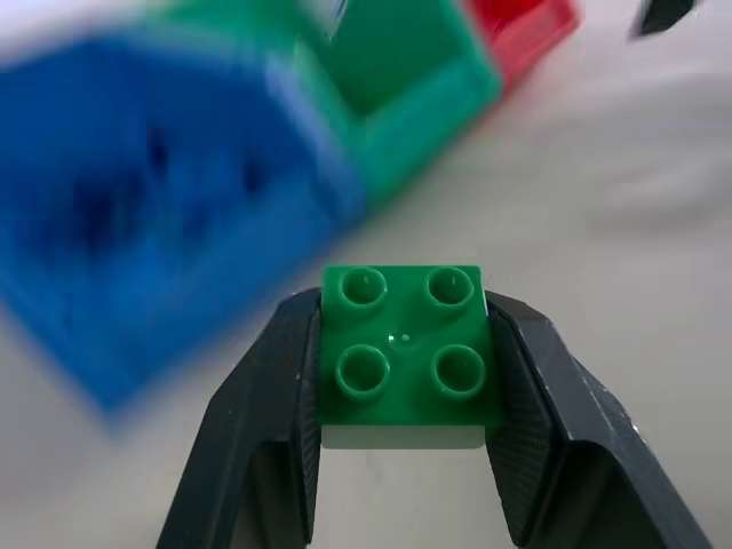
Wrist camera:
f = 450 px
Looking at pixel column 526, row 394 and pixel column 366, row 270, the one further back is pixel column 366, row 270.
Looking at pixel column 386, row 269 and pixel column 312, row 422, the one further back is pixel column 386, row 269.
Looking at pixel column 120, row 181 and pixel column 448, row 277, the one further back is pixel column 120, row 181.
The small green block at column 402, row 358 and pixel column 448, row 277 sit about 2 cm from each other.
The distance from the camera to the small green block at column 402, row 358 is 8 cm.
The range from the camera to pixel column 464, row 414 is 7 cm.
